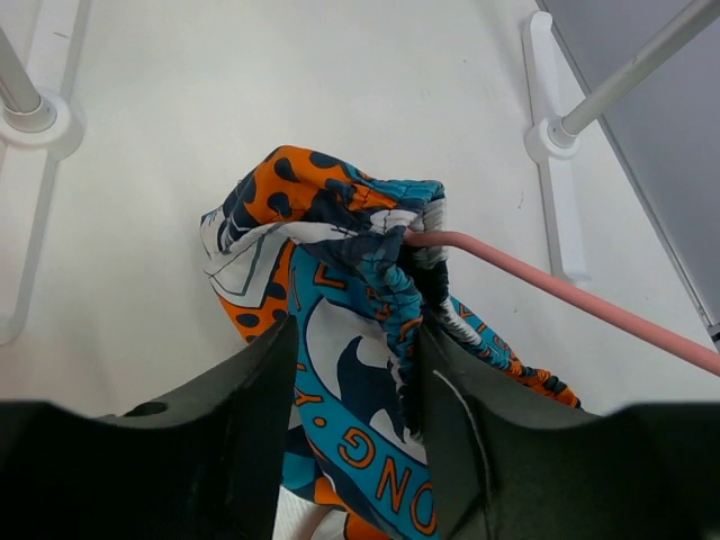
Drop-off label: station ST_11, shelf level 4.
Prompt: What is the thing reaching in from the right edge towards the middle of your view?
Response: a thin pinkish rod

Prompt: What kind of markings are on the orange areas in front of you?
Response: dark blue spots

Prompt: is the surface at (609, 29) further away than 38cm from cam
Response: yes

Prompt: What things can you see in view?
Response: colourful garment, pink rod, white poles with bases, black gripper fingers

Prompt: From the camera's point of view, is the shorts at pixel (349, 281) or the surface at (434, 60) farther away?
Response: the surface at (434, 60)

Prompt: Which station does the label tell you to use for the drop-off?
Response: ST_11

